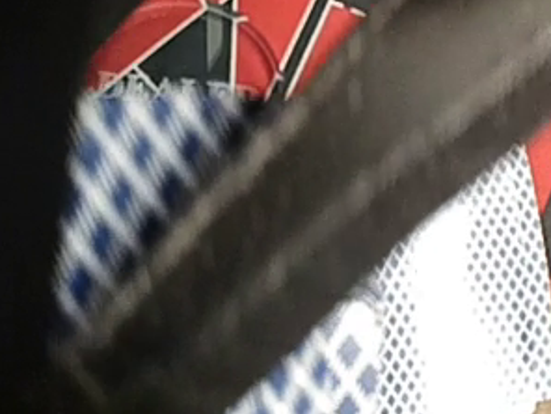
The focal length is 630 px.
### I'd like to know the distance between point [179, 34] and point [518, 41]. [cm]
Somewhere around 15.4 centimetres.

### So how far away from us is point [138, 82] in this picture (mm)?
174 millimetres from the camera.

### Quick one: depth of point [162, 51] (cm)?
It's about 17.6 centimetres away.

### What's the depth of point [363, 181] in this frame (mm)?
Roughly 36 millimetres from the viewpoint.

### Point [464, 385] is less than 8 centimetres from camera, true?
no

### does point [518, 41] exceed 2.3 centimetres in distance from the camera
yes

